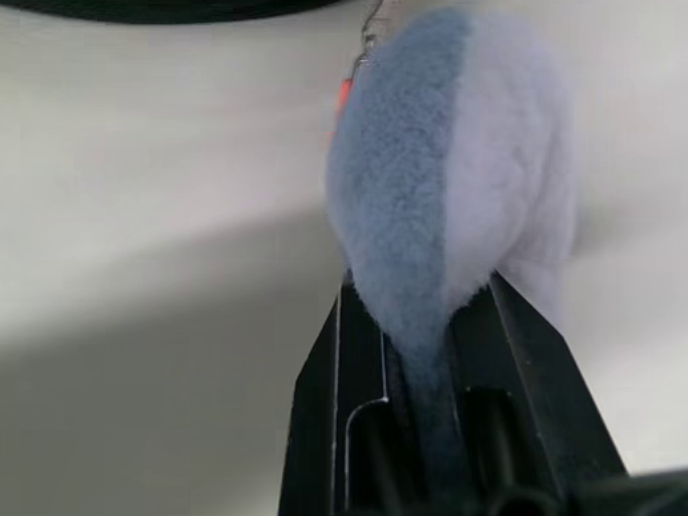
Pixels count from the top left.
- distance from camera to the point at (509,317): 2.5 in.
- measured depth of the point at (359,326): 2.6 in.
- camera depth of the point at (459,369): 2.4 in.
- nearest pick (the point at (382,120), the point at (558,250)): The point at (382,120).
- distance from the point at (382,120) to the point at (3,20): 3.4 in.
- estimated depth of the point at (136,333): 4.8 in.
